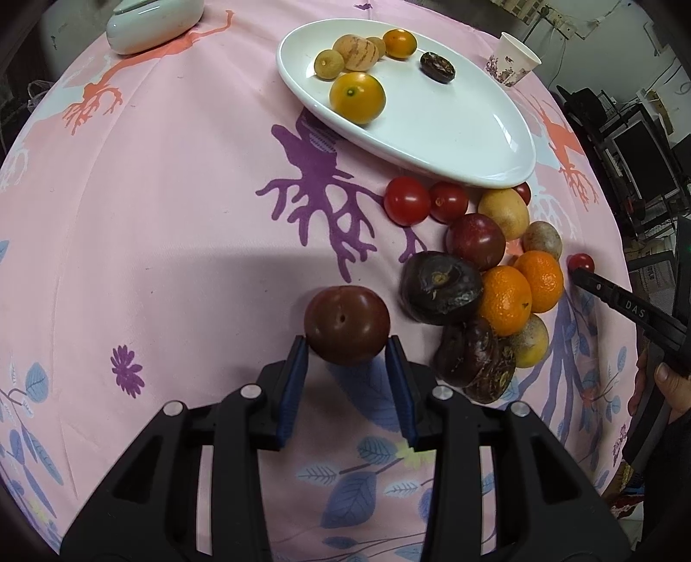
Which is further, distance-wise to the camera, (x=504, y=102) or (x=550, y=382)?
(x=504, y=102)

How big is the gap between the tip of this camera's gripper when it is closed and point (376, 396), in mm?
38

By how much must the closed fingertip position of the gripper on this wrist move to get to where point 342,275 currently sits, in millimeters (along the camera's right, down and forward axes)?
(-2, -35, 20)

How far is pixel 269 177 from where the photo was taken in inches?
6.04

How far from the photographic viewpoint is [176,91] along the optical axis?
0.504ft

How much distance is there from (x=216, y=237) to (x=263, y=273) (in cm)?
3.5

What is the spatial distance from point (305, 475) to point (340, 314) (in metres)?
0.097

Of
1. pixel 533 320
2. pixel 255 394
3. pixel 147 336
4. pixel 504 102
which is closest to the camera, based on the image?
pixel 255 394

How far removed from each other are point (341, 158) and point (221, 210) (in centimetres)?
8.7

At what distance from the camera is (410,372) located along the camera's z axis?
3.54 inches

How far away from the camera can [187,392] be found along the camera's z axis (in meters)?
0.112

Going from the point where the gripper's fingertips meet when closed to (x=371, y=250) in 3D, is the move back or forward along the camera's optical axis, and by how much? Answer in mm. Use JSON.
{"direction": "forward", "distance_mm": 23}

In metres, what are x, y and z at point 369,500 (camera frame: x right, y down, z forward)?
(0.014, 0.135, 0.117)

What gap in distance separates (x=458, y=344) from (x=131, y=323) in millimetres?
182

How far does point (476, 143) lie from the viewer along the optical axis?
8.10 inches

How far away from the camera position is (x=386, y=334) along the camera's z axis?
0.114m

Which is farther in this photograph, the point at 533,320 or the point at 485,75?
the point at 485,75

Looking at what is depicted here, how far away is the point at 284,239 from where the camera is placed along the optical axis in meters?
0.147

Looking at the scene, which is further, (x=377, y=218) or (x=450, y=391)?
(x=377, y=218)

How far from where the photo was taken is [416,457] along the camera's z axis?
131mm

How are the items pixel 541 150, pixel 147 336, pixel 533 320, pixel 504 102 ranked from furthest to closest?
pixel 541 150 → pixel 504 102 → pixel 533 320 → pixel 147 336

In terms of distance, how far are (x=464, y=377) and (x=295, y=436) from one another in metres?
0.095

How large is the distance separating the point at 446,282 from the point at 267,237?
101 mm

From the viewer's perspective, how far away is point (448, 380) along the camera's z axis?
13.2 centimetres

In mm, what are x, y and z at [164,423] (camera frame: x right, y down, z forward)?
(-54, 44, 56)

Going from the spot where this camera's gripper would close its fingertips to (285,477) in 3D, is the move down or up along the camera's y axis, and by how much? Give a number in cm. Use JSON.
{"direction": "down", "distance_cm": 7.6}

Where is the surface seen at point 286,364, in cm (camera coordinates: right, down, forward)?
(-2.2, 3.4, 9.4)
